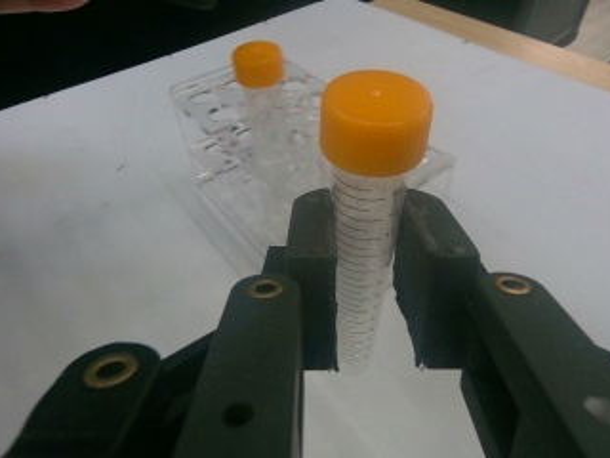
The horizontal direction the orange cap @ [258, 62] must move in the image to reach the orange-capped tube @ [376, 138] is right.
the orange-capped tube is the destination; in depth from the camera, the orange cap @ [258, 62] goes closer
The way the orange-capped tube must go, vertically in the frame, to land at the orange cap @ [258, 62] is up.
